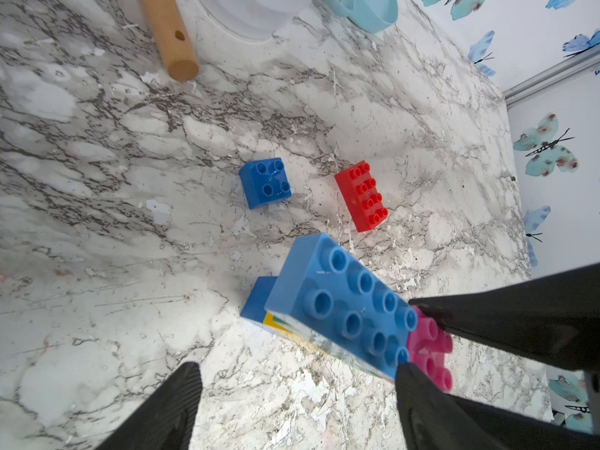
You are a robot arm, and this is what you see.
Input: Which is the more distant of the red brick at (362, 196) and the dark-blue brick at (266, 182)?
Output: the red brick
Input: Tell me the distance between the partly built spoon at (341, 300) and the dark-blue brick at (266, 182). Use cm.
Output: 12.9 cm
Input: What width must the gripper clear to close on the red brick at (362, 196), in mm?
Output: 37 mm
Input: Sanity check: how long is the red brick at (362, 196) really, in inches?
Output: 2.5 in
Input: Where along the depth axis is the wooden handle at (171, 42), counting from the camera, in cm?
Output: 16.4 cm
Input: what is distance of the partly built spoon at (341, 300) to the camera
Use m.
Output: 0.090 m
